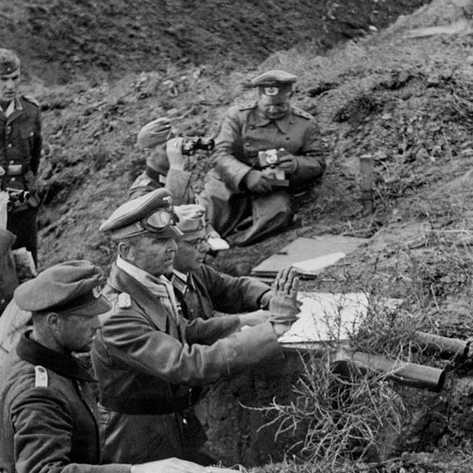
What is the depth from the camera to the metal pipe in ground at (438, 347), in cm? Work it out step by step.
Edge pixels: (413, 338), (468, 351)
True size across the line of sight ≈ 28.0 cm
Apparent size = √((468 − 413)² + (351 − 338)²) = 57 px
Focal length ≈ 900 px
Depth = focal length × true size ÷ apparent size = 900 × 28.0 ÷ 57 = 442.1 cm
